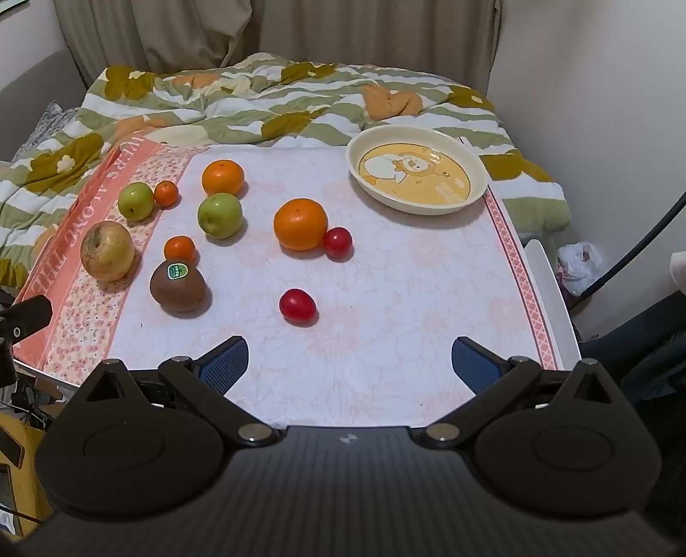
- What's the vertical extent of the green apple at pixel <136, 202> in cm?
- 4.6 cm.
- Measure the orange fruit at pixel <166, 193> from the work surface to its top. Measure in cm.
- 3.0 cm.
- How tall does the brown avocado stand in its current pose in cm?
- 4.2 cm.
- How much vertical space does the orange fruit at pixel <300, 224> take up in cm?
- 4.7 cm.
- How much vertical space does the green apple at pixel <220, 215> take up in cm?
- 4.9 cm.
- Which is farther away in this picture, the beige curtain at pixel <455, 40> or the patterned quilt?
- The beige curtain.
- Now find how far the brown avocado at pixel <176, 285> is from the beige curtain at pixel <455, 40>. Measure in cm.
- 160.3 cm.
